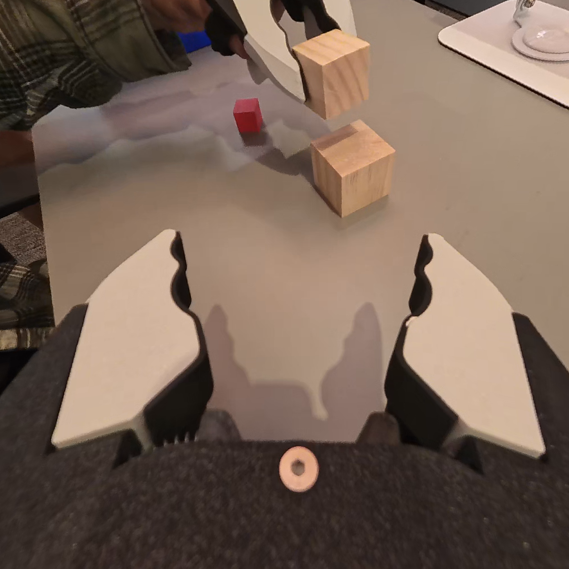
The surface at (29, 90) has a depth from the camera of 29.0 centimeters.
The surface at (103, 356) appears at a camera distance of 7.5 centimeters.
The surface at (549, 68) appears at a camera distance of 31.3 centimeters.
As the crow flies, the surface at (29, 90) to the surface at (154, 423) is 37.3 centimeters.
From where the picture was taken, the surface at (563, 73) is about 30.6 centimeters away.
